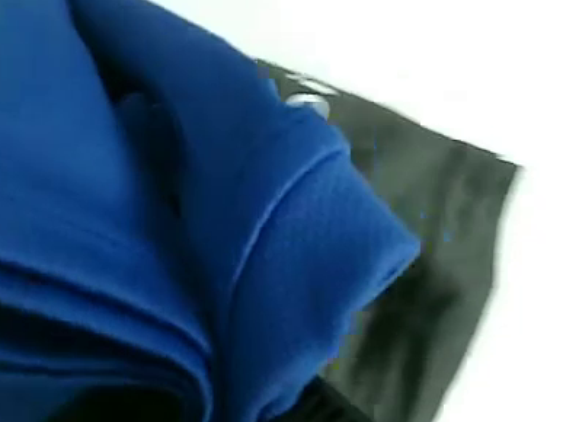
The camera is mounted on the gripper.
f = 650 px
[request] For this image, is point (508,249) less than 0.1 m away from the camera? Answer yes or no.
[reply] no
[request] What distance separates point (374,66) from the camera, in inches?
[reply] About 12.9 in from the camera.
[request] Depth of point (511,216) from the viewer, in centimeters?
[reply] Approximately 35.0 cm.
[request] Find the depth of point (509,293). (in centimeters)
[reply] It's 34.7 cm away.
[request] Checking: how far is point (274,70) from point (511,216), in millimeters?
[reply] 148 mm or so.
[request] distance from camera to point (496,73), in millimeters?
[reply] Depth: 353 mm.
